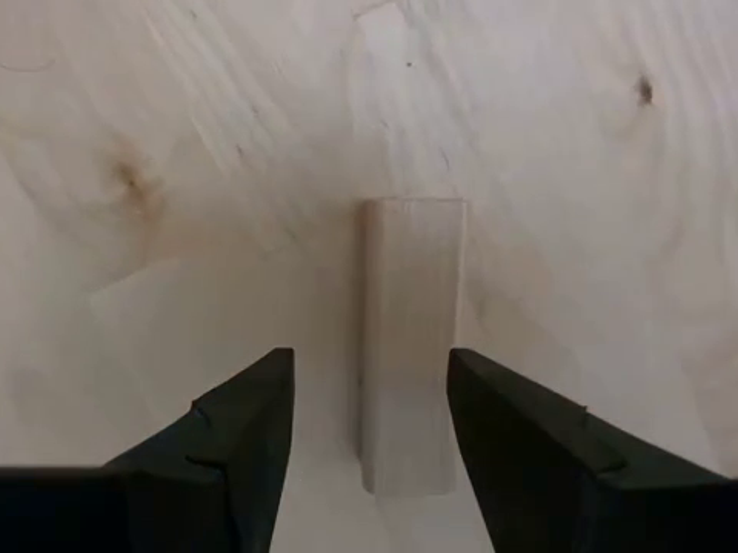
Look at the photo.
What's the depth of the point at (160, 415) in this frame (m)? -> 0.131 metres.
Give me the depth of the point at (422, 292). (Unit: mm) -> 130 millimetres.
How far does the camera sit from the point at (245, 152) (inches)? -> 4.8 inches.
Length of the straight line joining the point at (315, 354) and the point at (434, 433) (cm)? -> 4.0 centimetres.
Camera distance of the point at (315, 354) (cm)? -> 13.2 centimetres.
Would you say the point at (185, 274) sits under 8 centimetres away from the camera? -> Nope.
